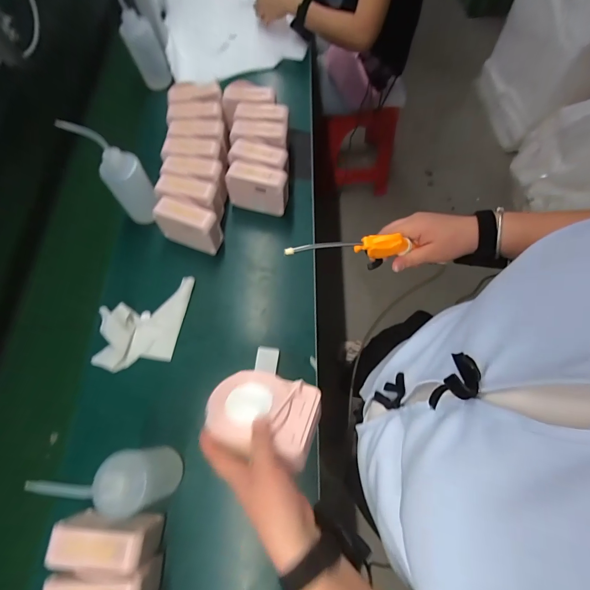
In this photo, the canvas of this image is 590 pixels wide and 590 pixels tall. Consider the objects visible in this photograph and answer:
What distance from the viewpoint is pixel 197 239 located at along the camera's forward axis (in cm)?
67.1

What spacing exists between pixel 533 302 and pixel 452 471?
0.428 feet

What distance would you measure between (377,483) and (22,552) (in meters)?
0.652

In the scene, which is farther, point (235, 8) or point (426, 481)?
point (235, 8)

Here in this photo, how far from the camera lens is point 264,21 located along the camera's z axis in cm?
93.7

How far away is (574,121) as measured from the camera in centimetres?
116.1

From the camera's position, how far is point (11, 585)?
0.541 m

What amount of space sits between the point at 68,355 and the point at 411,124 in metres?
1.497

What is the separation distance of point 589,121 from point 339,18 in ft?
3.177

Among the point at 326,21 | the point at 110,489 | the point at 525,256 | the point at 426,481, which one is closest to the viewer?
the point at 426,481

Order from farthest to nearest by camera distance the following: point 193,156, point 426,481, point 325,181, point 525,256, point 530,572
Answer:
point 325,181
point 193,156
point 525,256
point 426,481
point 530,572

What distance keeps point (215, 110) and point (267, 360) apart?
22.50 inches

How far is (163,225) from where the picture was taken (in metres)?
0.665

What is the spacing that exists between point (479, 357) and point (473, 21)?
262.7cm

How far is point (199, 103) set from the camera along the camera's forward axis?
74.7 centimetres

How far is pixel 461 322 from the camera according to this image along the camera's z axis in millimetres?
287

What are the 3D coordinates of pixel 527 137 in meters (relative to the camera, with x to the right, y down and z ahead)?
(1.059, -0.715, 1.488)

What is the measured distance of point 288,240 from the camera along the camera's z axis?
74.0cm

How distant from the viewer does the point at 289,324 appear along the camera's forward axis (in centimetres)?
66.3

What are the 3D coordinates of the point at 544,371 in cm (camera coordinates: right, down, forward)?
(14.8, 4.6, 19.4)

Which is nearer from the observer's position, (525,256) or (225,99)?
(525,256)

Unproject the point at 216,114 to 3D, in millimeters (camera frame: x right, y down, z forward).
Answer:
(-177, -407, 735)

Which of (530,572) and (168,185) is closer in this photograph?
(530,572)
